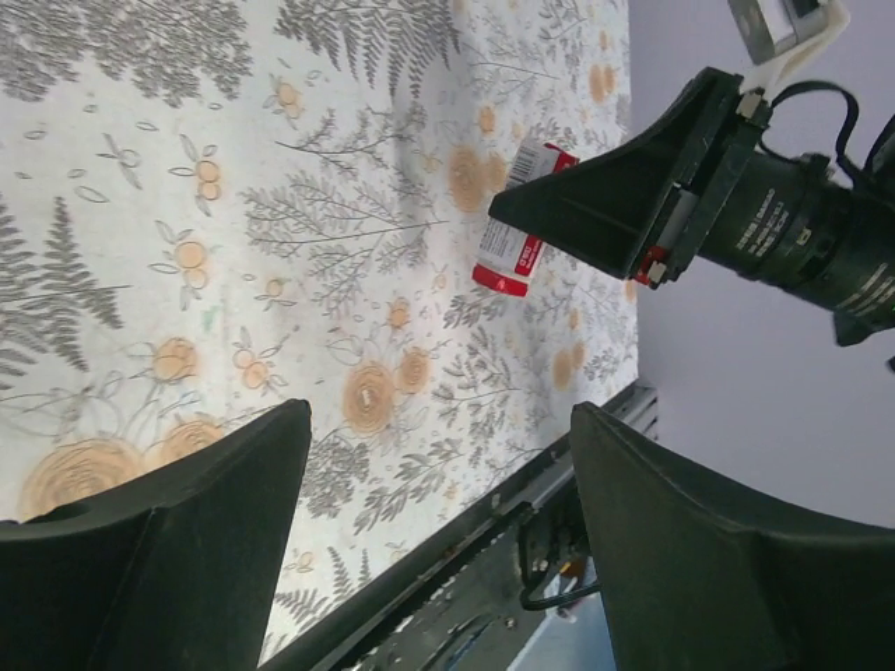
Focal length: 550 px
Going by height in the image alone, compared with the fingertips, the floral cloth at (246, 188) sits higher.
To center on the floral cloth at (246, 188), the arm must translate left.
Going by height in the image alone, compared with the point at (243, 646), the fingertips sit higher.
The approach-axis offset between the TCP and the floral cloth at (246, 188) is 0.13 meters.
